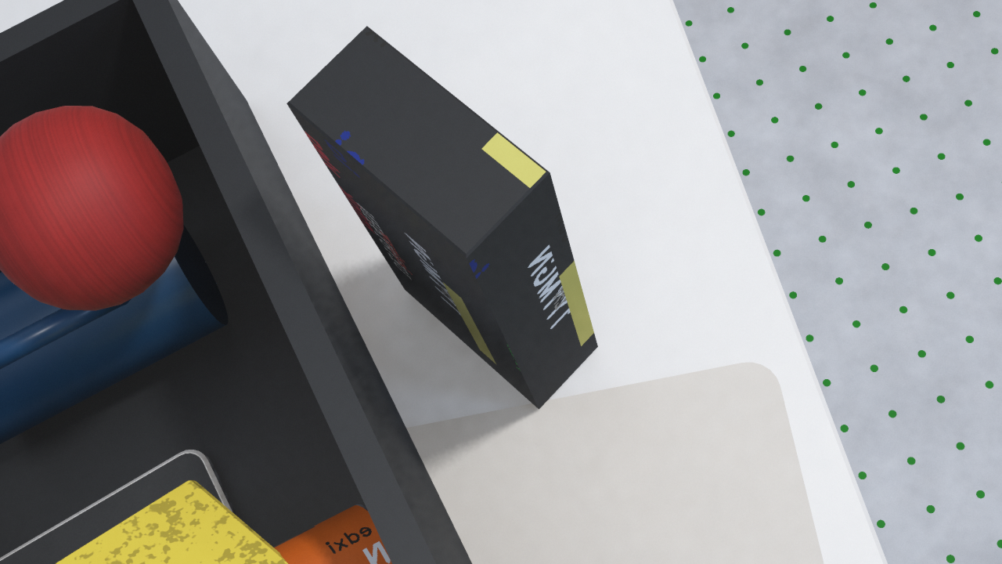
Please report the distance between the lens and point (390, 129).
0.419 m.
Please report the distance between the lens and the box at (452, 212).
0.406 m.
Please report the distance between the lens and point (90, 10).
0.525 m.
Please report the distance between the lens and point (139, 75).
0.569 m.
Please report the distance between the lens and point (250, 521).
0.562 m.
